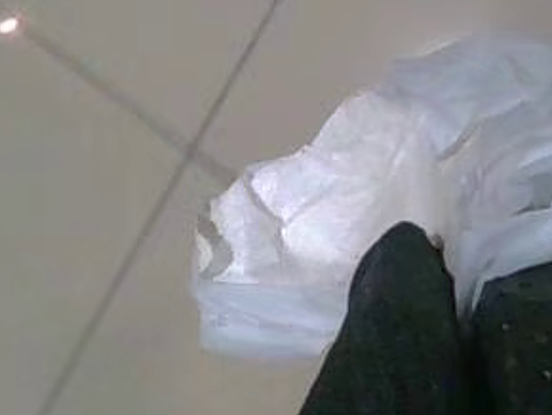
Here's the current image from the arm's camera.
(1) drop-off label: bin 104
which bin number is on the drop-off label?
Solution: bin 104
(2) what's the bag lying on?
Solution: The bag is lying on the tiled floor.
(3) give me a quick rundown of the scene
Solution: A crumpled white plastic bag sits on a beige tiled floor with dark grout lines crossing on the left. Two dark finger-like shapes come in from the bottom right, right up against the bag. There's a small bright glint in the top left corner.
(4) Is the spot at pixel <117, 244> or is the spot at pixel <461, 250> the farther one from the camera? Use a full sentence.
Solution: Between the spot at pixel <461, 250> and the spot at pixel <117, 244>, the one that lies farther from the camera is the spot at pixel <117, 244>.
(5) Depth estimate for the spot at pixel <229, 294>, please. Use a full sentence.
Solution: Measured from the camera, the spot at pixel <229, 294> is 135 millimetres away.
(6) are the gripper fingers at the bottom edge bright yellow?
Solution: No, they're dark, close to black.
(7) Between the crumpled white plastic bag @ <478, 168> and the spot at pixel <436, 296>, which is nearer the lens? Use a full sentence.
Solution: Measured from the camera, the closer of the spot at pixel <436, 296> and the crumpled white plastic bag @ <478, 168> is the spot at pixel <436, 296>.
